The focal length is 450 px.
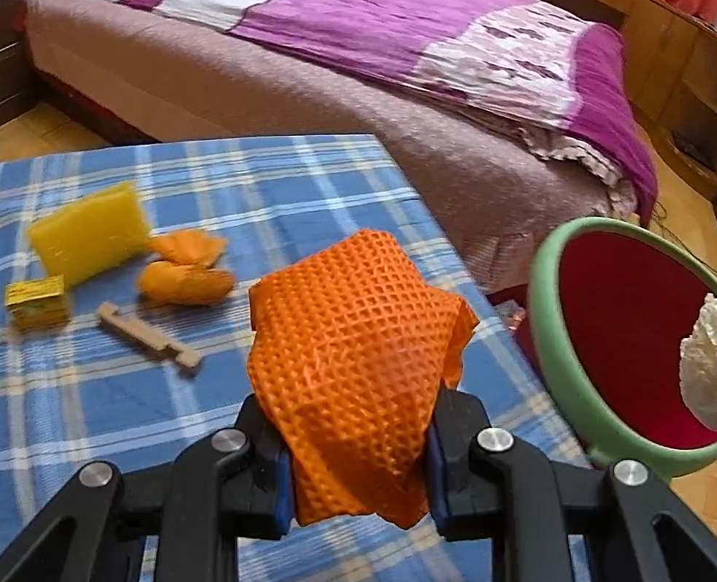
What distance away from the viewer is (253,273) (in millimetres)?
305

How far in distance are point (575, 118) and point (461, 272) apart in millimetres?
493

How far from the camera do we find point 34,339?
23.0cm

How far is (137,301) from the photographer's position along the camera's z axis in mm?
268

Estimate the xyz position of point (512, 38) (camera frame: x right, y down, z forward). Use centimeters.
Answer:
(41.3, -66.5, 100.8)

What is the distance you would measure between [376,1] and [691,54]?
1.995 metres

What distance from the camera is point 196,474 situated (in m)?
0.073

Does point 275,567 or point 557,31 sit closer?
point 275,567

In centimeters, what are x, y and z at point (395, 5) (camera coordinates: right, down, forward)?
(10.0, -79.2, 106.7)

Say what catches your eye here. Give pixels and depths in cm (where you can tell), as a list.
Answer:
- purple cover [374, 49]: 76.0 cm
- small yellow box [38, 302]: 22.2 cm
- paper ball [712, 372]: 14.4 cm
- yellow sponge [90, 244]: 25.3 cm
- orange mesh net [355, 364]

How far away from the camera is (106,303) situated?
0.823ft

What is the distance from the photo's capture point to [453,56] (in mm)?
729

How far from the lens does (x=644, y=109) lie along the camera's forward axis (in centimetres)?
220.4

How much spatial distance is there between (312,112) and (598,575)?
80.8 centimetres

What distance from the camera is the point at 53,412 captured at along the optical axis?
0.677 ft

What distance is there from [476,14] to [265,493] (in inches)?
55.77

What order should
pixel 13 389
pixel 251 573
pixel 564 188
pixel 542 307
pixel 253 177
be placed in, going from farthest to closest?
pixel 564 188
pixel 253 177
pixel 542 307
pixel 13 389
pixel 251 573

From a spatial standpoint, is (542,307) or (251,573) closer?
(251,573)
